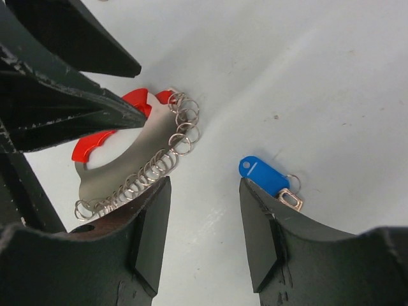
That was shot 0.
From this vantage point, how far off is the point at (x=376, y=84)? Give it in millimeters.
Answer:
About 209 millimeters.
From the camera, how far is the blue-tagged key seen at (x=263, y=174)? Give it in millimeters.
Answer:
Depth: 217 millimeters.
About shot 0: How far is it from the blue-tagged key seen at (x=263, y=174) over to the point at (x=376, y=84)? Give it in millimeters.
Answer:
It's about 122 millimeters.
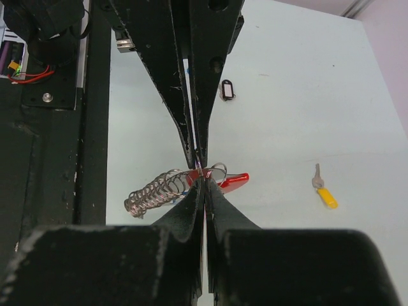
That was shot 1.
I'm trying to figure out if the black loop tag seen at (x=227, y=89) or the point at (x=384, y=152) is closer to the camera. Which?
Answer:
That's the black loop tag seen at (x=227, y=89).
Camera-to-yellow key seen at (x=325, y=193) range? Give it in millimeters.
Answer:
About 474 millimeters from the camera.
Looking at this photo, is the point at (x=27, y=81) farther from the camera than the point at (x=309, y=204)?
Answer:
Nope.
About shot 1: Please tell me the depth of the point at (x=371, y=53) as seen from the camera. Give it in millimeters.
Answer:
Approximately 690 millimeters.
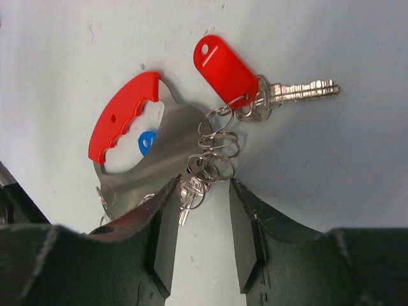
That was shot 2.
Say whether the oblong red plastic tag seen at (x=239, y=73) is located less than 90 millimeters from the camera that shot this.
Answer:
Nope.
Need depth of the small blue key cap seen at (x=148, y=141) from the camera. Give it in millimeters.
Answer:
Roughly 183 millimeters.
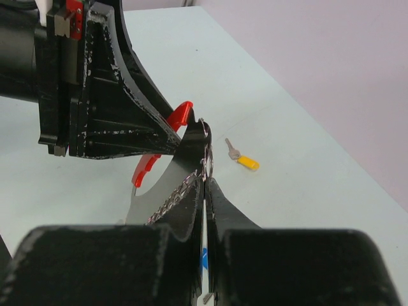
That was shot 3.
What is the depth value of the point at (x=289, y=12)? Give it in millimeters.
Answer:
Roughly 621 millimeters.
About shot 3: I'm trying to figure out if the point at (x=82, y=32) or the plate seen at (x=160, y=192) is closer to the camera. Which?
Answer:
Going with the point at (x=82, y=32).
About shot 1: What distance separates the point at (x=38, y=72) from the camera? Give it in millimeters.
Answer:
Estimated at 389 millimeters.
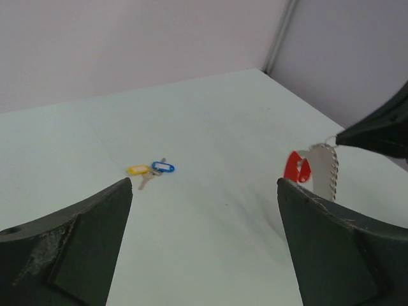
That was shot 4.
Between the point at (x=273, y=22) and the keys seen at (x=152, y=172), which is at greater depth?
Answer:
I'd go with the point at (x=273, y=22).
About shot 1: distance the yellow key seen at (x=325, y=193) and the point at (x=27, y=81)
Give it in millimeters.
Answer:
I'd say 544 millimeters.
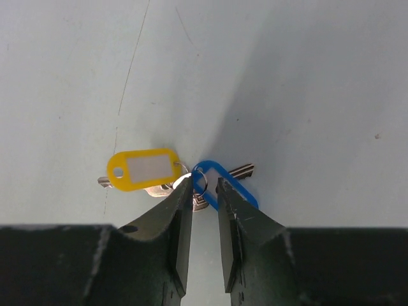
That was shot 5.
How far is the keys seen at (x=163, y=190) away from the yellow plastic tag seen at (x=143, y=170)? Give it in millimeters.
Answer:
Roughly 25 millimeters in a straight line.
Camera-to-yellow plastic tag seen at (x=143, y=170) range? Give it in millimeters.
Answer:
Close to 149 millimeters.
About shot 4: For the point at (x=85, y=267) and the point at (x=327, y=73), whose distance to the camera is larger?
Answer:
The point at (x=327, y=73) is further.
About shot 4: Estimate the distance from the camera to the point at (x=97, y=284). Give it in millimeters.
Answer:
The camera is 103 millimeters from the point at (x=97, y=284).
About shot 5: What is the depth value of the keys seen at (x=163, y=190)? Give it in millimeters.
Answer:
Maybe 167 millimeters.
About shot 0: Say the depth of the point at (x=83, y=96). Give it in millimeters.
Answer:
It's roughly 129 millimeters from the lens.
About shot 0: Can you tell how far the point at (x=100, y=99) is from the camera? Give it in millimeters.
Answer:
139 millimeters from the camera.
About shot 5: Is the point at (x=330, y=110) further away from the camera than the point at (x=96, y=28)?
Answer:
Nope.
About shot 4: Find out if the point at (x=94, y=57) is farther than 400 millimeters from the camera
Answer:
Yep.
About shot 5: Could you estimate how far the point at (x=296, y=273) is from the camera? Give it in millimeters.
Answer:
Approximately 31 millimeters.
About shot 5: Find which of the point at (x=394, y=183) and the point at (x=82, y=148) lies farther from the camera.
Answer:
I'd go with the point at (x=82, y=148).
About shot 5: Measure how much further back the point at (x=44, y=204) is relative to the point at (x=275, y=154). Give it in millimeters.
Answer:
The point at (x=44, y=204) is farther by 45 millimeters.
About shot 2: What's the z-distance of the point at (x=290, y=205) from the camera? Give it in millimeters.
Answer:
Roughly 135 millimeters.
